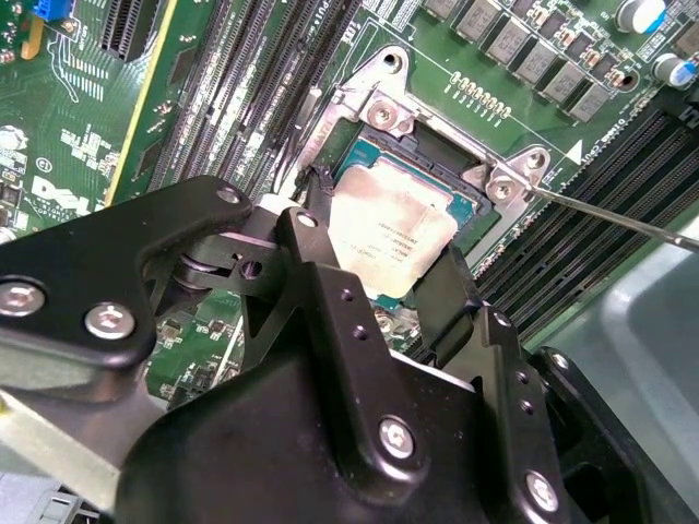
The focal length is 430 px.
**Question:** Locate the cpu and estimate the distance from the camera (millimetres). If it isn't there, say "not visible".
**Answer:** (393, 224), 145 millimetres

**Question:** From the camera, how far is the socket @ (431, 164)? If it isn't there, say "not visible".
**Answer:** Seen from the camera, the socket @ (431, 164) lies at a depth of 140 millimetres.

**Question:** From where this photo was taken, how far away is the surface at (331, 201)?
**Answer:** The estimated depth of the surface at (331, 201) from the camera is 133 millimetres.

